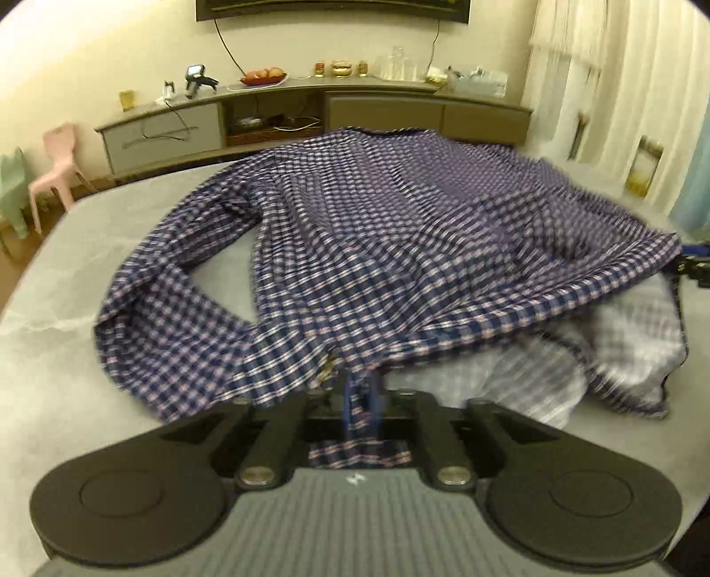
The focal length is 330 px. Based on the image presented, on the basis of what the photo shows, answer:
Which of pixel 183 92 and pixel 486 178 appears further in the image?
pixel 183 92

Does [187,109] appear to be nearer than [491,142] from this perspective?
Yes

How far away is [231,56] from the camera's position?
121.2 cm

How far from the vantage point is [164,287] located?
0.21 m

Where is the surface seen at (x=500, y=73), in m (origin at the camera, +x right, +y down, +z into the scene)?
(0.796, -1.281, 1.421)

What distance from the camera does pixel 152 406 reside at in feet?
0.56

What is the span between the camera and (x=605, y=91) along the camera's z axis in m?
1.16

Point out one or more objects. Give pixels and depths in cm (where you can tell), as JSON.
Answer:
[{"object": "blue-and-white checked shirt", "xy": [399, 249]}, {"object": "low sideboard", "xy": [311, 116], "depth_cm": 139.6}, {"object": "grey marbled table", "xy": [67, 284]}, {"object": "pink chair", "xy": [56, 164]}]

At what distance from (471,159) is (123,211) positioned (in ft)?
1.73

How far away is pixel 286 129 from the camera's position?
4.363 ft

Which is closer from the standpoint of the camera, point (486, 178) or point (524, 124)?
point (486, 178)

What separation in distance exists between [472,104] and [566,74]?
2.074 feet

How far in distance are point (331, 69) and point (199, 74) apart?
657 mm

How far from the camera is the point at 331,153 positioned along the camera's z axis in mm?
431

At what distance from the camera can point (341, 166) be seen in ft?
1.33

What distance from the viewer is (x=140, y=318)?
7.99 inches

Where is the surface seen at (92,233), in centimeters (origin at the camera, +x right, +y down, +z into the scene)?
(-34.8, -8.8, 32.3)

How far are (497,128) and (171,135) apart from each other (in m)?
1.56
